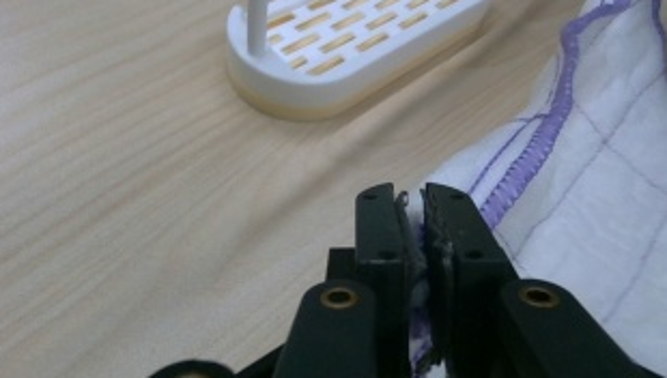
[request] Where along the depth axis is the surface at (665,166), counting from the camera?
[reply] Roughly 23.0 centimeters from the viewpoint.
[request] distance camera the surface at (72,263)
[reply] That's 16.7 centimeters.
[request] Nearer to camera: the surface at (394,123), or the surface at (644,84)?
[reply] The surface at (394,123) is nearer.
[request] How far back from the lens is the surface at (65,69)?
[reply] It's about 21.2 centimeters away.
